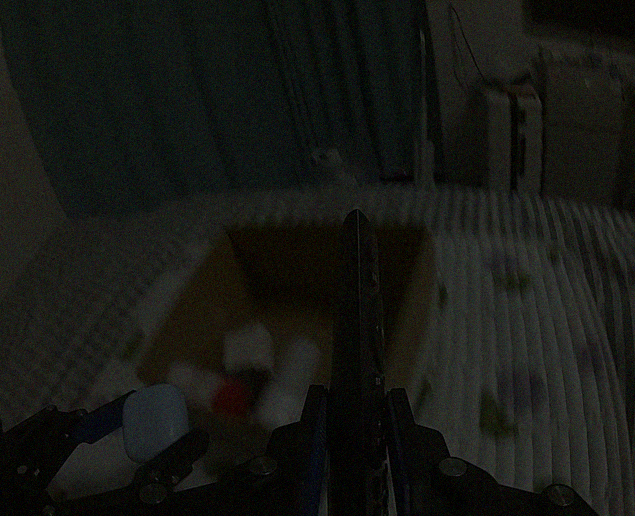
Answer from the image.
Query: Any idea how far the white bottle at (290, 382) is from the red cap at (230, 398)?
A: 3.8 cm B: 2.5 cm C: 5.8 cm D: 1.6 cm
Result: C: 5.8 cm
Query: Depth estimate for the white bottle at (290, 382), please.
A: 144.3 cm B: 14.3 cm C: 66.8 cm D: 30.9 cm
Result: D: 30.9 cm
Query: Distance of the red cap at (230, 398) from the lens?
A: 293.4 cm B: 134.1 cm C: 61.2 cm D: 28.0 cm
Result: D: 28.0 cm
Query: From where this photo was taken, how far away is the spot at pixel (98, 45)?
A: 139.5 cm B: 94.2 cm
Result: B: 94.2 cm
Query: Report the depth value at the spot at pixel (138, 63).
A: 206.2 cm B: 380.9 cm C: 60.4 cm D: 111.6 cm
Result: D: 111.6 cm
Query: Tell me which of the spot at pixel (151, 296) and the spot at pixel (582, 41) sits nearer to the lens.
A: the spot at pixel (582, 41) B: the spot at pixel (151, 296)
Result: B: the spot at pixel (151, 296)
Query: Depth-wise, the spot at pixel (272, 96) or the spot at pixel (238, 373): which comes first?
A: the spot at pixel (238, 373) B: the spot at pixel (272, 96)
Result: A: the spot at pixel (238, 373)
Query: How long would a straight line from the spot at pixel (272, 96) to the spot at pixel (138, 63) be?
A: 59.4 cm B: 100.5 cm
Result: B: 100.5 cm
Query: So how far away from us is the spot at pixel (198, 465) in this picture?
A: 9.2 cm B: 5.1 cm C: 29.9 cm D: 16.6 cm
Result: C: 29.9 cm
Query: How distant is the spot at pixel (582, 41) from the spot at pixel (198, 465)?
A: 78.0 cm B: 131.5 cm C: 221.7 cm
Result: C: 221.7 cm
